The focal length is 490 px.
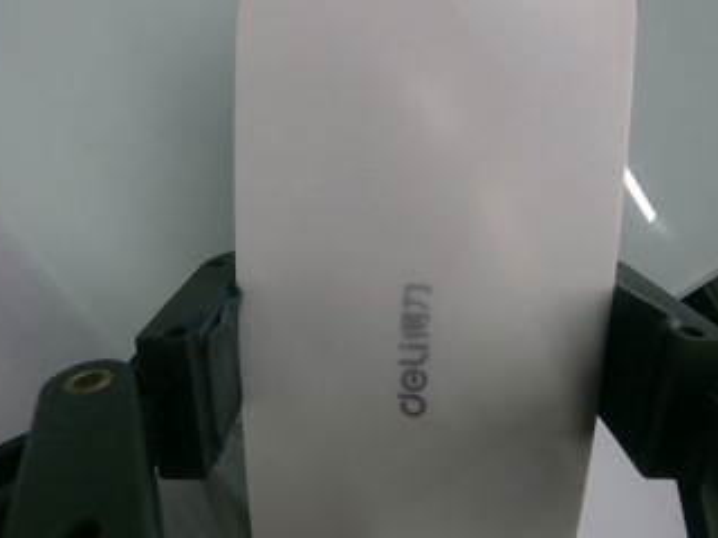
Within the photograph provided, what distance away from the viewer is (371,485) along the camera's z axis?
0.298 feet

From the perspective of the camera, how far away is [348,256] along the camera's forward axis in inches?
3.35

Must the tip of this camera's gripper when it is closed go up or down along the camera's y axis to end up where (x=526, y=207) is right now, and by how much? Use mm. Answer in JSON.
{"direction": "up", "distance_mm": 19}

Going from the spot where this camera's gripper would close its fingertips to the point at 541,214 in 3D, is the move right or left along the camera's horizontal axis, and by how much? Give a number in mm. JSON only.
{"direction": "right", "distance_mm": 20}

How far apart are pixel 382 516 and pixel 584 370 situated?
0.151 ft

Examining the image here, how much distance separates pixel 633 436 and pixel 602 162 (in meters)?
0.046

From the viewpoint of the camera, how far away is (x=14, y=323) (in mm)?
107

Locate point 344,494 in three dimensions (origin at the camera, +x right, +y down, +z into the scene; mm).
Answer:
(-3, 43, 91)

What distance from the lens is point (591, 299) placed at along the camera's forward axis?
3.28 inches

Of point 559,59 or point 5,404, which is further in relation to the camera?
point 5,404

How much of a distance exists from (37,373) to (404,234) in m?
0.086

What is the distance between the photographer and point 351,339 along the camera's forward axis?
8.7cm

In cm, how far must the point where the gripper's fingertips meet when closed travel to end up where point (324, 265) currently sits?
3.3

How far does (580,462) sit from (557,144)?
57 mm

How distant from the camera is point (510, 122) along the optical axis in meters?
0.080

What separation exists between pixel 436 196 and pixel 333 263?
2.1cm

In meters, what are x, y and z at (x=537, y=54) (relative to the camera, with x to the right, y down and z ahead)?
(0.029, -0.035, 0.079)

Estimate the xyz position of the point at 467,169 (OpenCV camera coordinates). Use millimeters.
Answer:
(18, -17, 82)

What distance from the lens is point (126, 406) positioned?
63 mm

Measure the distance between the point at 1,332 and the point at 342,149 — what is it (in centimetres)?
8.4

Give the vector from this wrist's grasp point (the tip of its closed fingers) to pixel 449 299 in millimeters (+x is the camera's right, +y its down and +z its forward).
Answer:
(5, -3, -27)

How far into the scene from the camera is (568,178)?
8.1cm

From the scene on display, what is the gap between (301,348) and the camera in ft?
0.289
